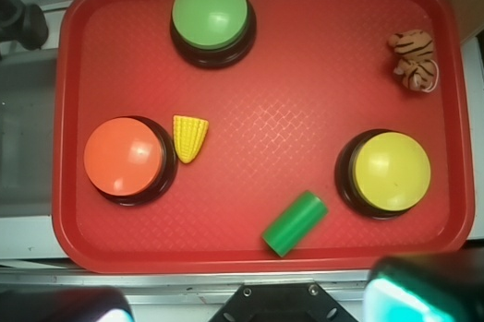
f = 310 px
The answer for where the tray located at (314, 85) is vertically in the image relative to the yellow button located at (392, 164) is up.
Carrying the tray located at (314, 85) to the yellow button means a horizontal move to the right in the frame.
